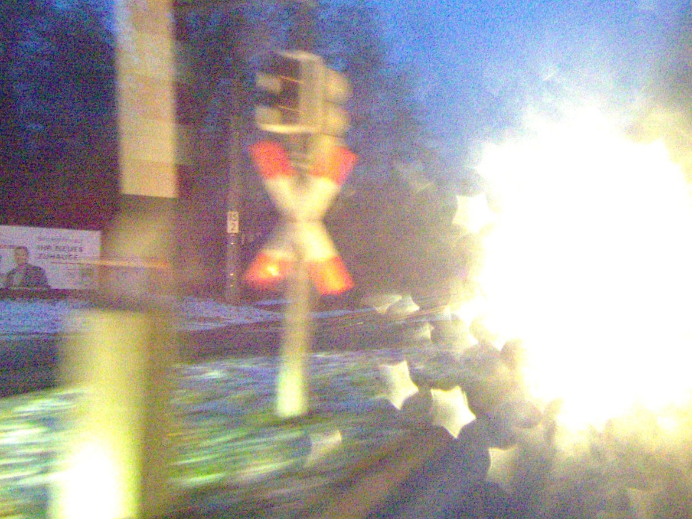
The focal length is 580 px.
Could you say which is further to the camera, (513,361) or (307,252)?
(513,361)

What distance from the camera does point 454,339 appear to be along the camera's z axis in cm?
1018

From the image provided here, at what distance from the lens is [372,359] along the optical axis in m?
7.81

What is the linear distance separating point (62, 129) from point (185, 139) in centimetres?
2282

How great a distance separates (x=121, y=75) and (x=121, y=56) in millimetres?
88

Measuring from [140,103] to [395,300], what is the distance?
75.5 feet

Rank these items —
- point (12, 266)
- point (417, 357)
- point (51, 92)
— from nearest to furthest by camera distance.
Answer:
point (51, 92)
point (417, 357)
point (12, 266)

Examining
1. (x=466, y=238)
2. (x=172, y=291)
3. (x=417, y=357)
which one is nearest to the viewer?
(x=172, y=291)

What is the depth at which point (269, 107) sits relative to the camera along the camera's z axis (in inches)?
194

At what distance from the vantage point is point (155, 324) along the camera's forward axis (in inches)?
491

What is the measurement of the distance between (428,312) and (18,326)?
1149cm

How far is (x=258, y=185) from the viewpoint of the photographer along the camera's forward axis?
4.95m

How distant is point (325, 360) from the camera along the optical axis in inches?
315

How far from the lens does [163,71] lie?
2.99 m

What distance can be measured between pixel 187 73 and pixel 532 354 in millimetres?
8005

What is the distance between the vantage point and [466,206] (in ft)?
141

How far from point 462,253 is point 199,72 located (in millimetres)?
41253

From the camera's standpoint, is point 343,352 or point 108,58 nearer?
point 108,58

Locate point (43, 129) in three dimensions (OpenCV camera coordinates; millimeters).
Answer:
(-11466, -4764, 23147)

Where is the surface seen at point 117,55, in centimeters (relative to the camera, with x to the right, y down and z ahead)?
(-110, -95, 291)

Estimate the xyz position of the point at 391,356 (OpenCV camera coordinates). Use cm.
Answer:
(65, 132, 819)

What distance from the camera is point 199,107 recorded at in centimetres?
306

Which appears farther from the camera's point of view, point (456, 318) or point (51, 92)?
point (456, 318)
